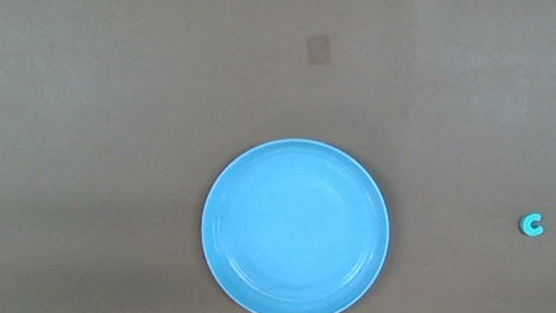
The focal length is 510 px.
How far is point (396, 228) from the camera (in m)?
0.556
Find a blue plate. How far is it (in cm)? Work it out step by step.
Location: (296, 224)
Opposite edges: (202, 230), (388, 230)
Size in pixels = 388 − 202 = 186 px
Physical size ≈ 19.7 cm
Depth = focal length × physical size ÷ size in pixels = 510 × 19.7 ÷ 186 = 54.0 cm
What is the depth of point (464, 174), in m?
0.546
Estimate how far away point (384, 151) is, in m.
0.543
